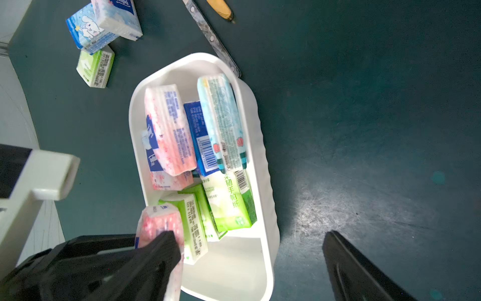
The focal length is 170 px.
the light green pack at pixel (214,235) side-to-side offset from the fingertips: Left 45 millimetres.
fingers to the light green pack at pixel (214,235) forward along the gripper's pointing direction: 89 millimetres.
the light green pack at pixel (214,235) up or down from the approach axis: Down.
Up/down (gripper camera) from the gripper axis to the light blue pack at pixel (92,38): Up.
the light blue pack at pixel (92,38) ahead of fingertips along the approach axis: 249 millimetres.
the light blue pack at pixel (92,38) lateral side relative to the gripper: Left.
